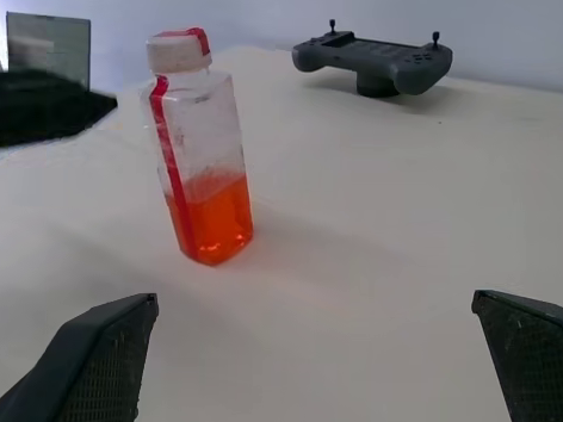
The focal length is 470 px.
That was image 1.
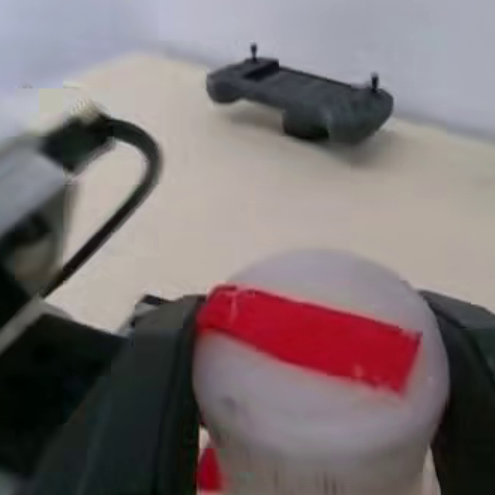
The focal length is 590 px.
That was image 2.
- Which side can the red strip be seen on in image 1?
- left
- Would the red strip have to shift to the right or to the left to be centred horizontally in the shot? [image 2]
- left
